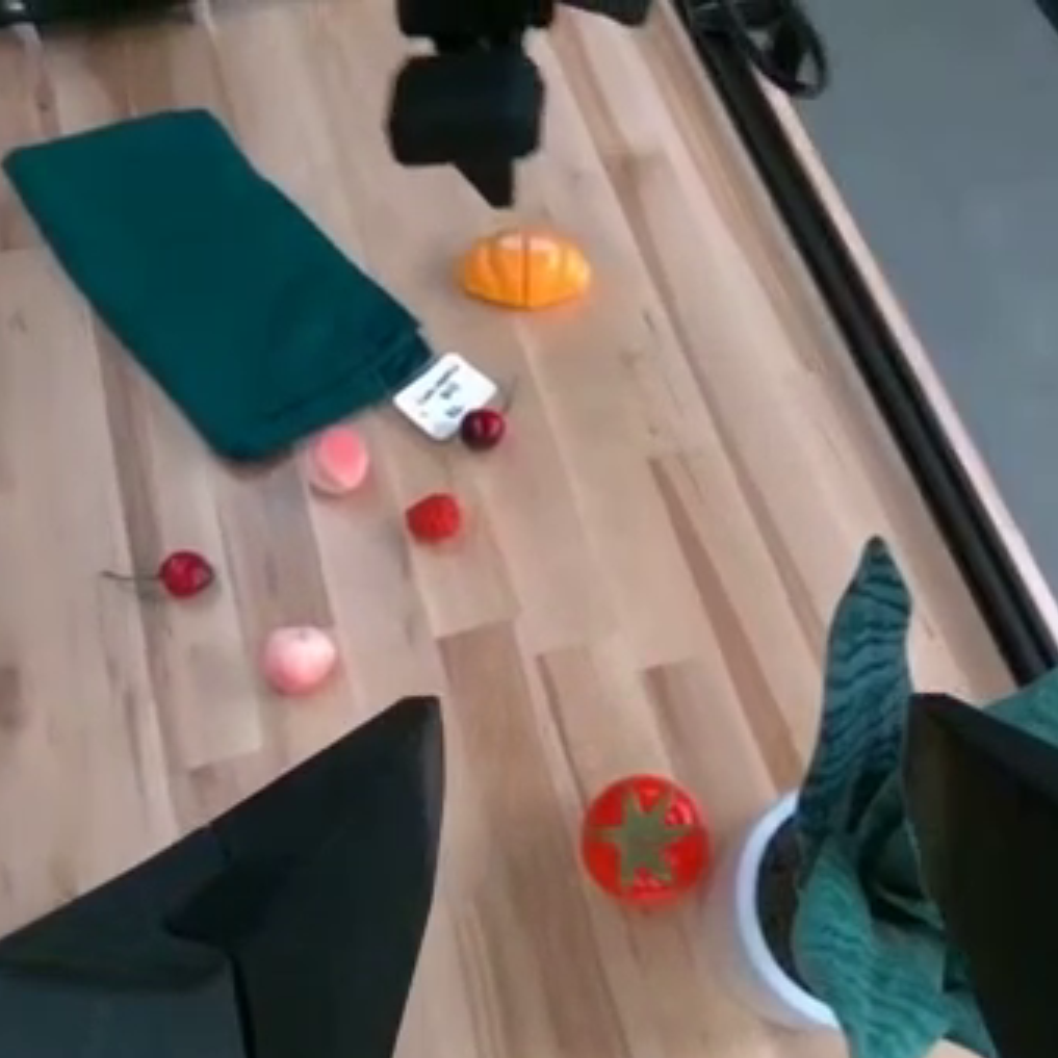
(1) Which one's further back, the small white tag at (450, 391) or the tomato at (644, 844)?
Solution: The small white tag is the farther one.
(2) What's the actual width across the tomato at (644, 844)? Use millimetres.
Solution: It measures about 51 mm.
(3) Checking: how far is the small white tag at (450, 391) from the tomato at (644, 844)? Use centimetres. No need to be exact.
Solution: 27 cm or so.
